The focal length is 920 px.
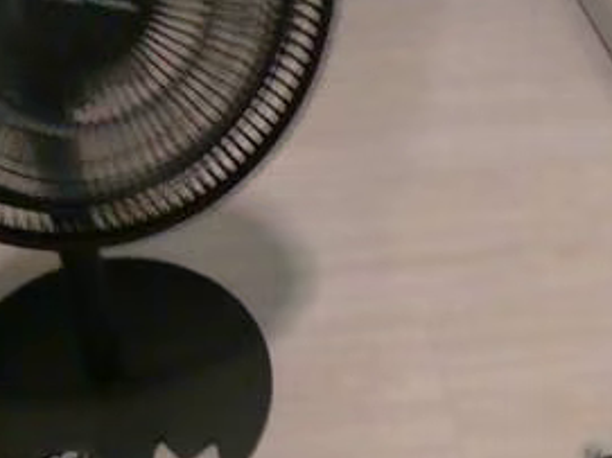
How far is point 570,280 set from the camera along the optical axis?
1050 mm

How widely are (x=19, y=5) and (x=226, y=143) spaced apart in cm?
16.9

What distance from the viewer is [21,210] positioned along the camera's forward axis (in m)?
0.613

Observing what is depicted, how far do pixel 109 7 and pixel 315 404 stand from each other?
48.7 cm

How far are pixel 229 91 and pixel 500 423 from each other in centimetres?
47.1

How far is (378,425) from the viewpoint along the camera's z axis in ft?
2.996

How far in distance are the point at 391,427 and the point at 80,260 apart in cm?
35.6

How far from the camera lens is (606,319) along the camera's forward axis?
1.018m

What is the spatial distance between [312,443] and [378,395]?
87mm

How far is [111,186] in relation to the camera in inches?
25.37

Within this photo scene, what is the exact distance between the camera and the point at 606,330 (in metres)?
1.007

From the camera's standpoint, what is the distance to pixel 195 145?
0.654m

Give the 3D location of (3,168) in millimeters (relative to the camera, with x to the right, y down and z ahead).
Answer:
(-202, -40, 603)

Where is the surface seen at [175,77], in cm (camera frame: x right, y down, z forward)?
(-9.0, -10.0, 62.8)

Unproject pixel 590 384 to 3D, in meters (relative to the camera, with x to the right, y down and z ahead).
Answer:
(0.290, 0.163, 0.961)

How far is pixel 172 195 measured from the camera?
659 millimetres

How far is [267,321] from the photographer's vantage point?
988mm
